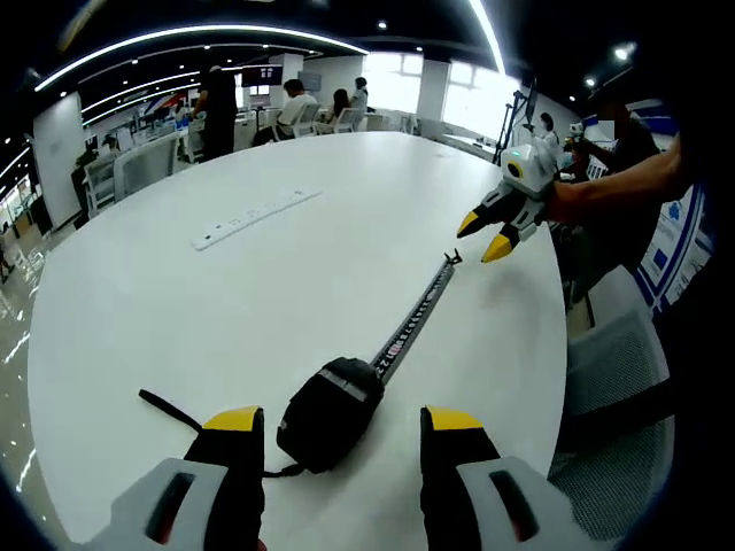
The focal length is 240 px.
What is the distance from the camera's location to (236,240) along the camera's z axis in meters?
0.370

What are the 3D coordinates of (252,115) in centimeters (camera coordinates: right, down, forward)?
(-142.4, -250.8, 257.6)

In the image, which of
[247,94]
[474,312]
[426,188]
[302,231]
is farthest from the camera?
[247,94]

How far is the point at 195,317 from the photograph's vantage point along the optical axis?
0.837 feet

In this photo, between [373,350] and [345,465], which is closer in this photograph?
[345,465]

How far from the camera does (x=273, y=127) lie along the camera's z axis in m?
2.554

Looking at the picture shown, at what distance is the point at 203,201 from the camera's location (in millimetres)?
475

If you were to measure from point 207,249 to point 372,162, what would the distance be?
635 millimetres

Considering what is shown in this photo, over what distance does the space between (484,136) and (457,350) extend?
18.407 feet

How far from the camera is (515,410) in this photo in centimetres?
20.4

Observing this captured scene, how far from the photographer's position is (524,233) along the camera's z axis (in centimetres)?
27.5

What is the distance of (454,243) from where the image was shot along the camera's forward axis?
42.2cm

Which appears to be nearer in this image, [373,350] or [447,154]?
[373,350]

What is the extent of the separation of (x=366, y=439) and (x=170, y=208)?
2.071 feet

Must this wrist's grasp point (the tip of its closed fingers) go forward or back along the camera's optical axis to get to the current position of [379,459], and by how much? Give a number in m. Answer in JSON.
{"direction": "forward", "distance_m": 0.057}

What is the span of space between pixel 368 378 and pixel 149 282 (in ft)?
1.181

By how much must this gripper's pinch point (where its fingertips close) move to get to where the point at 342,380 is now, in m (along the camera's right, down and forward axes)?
(-0.009, -0.004, 0.027)

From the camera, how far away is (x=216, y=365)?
218 millimetres

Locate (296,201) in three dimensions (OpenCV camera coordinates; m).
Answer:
(-0.117, -0.190, 0.480)

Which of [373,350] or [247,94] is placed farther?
[247,94]

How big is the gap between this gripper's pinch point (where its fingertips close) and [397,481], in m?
0.117

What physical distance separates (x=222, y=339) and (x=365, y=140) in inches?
47.38

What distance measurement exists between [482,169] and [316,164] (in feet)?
3.010

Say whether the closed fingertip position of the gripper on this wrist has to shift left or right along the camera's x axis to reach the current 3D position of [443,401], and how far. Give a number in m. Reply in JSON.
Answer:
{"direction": "right", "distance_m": 0.089}

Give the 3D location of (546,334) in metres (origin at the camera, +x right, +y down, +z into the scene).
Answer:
(0.300, 0.067, 0.284)

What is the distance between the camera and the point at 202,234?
376 mm

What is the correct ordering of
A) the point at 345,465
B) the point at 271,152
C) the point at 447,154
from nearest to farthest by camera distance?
the point at 345,465 → the point at 271,152 → the point at 447,154
